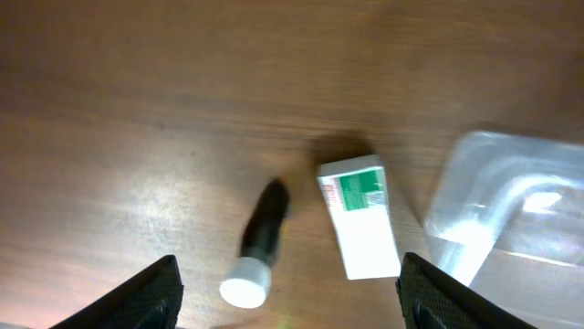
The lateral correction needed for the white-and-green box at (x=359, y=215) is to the right.
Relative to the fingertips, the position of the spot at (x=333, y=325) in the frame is lower.
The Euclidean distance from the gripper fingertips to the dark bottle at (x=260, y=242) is 133mm.
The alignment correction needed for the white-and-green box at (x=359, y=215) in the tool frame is 58mm to the right and 79mm down.
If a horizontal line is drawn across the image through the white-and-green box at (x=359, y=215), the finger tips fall below it.
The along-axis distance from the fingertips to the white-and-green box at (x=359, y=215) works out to 140mm.
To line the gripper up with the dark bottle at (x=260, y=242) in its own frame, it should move 24mm to the left and 79mm down.
